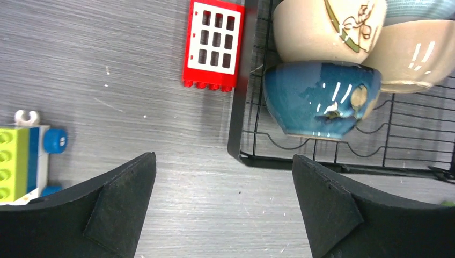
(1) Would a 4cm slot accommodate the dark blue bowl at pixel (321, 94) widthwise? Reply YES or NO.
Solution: NO
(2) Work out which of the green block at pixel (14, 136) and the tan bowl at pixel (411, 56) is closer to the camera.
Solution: green block
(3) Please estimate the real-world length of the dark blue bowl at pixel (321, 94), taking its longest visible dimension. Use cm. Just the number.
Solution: 10.5
